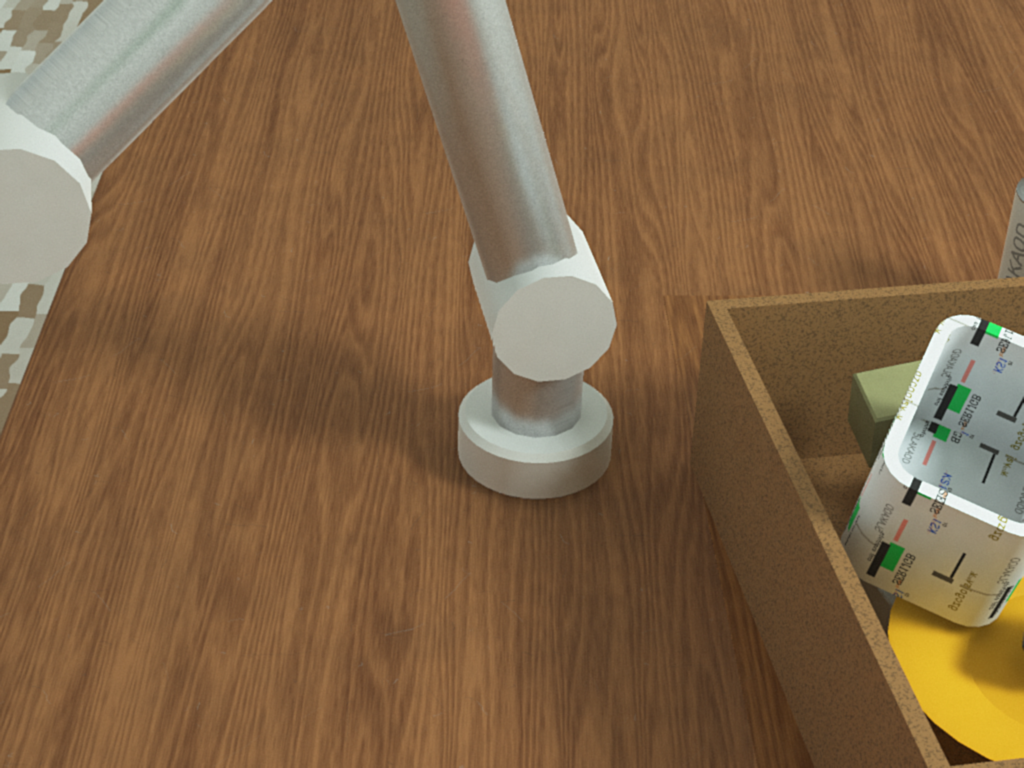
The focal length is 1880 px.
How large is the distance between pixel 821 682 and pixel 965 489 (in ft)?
0.482

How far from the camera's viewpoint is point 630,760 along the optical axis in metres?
0.963

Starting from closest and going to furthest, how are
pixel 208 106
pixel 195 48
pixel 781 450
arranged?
pixel 195 48 → pixel 781 450 → pixel 208 106

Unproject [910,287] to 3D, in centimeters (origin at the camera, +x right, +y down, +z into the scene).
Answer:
(23.7, -5.7, 111.5)

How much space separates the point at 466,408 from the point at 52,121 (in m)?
0.360

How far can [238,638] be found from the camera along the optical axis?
1.029 meters

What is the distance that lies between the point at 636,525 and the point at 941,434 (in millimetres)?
191

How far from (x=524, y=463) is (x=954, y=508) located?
0.297 meters

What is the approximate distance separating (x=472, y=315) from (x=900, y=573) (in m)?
0.436

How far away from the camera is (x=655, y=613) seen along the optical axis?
105.4cm

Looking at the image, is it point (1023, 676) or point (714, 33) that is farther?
point (714, 33)

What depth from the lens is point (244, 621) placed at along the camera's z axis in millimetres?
1040

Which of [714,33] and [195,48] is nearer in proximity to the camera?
[195,48]

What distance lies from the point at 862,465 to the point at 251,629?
15.46 inches

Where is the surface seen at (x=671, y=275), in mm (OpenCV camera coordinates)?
(114, -78, 1346)

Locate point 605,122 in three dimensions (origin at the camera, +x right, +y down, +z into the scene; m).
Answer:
(0.076, -0.214, 1.536)

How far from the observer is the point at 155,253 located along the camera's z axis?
1353mm

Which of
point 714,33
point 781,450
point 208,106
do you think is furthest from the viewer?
point 714,33

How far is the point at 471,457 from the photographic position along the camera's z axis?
3.728 feet

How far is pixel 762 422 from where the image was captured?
3.294 feet

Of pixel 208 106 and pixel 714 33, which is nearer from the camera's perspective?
pixel 208 106

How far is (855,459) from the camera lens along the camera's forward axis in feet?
3.835

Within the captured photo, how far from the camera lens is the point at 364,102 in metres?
1.554
